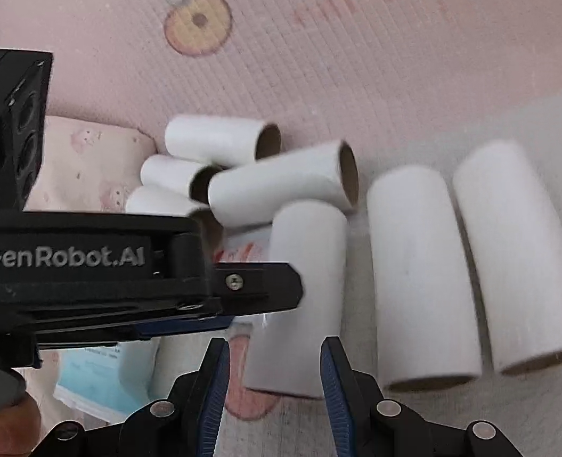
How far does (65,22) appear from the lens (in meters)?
0.26

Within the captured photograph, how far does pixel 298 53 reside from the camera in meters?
0.24

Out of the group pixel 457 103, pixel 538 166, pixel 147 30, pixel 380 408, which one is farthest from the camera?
pixel 147 30

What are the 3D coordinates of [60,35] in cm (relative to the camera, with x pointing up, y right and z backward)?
(24.1, -26.0, -27.6)

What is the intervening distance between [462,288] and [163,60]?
0.999 feet

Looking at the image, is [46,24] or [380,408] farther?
[46,24]

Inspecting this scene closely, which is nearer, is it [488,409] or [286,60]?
[488,409]

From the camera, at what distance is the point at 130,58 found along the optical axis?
0.28 meters

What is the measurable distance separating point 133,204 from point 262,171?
130 millimetres

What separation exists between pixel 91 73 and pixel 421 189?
35.6 cm

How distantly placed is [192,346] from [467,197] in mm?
204

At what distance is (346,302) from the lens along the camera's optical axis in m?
0.18

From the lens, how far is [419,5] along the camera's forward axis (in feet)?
0.61

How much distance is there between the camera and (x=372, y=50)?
0.22 meters

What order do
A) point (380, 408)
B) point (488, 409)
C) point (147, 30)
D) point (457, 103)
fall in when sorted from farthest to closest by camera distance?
1. point (147, 30)
2. point (457, 103)
3. point (488, 409)
4. point (380, 408)

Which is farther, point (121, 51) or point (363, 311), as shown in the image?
point (121, 51)

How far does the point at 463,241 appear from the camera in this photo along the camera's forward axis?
0.533ft

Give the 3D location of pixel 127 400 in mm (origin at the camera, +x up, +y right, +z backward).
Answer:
(-120, -109, -190)

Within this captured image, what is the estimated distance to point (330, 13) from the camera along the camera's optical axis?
215 millimetres

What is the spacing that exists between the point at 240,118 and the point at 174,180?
0.254ft

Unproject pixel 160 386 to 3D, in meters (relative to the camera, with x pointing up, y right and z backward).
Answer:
(-0.117, -0.091, -0.212)

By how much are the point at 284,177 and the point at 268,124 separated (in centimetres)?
6.8

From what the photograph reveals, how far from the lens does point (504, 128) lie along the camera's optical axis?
0.17 metres
